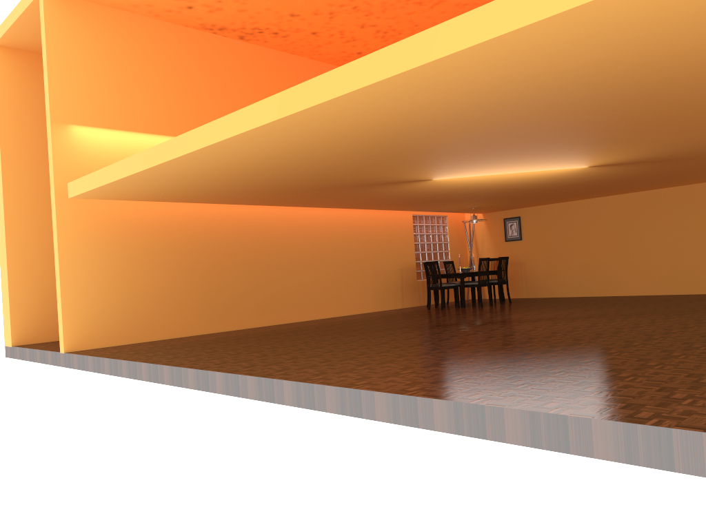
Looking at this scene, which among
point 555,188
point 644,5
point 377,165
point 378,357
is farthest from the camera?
point 555,188

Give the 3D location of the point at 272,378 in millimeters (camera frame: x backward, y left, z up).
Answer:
(-4151, 545, -775)

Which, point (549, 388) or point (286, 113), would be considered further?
point (286, 113)

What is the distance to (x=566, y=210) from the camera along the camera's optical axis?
36.1 ft

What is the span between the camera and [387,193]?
816 cm

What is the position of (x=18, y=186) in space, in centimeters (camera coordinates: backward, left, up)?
(-860, 470, 110)

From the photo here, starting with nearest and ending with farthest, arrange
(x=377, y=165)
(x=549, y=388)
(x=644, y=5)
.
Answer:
(x=644, y=5) → (x=549, y=388) → (x=377, y=165)

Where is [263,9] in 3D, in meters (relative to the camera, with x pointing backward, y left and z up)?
(-7.95, 1.17, 3.32)

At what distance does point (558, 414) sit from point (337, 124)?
2474mm

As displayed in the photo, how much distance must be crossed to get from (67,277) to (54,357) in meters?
1.00

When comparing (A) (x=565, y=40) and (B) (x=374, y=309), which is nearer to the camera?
(A) (x=565, y=40)

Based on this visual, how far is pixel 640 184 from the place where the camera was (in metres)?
9.11

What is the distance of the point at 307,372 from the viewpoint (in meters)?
4.29

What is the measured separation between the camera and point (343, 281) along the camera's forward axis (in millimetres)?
10081

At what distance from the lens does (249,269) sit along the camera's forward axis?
8.81 m

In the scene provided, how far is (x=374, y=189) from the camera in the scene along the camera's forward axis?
25.2 feet

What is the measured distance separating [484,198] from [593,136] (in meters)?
4.27

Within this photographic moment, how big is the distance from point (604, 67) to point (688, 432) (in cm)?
204

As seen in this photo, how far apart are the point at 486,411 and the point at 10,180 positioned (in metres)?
8.02

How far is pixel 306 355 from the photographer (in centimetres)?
524

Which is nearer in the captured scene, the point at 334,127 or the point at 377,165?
the point at 334,127

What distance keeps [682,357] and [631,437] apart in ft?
5.69

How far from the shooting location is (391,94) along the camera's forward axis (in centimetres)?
360
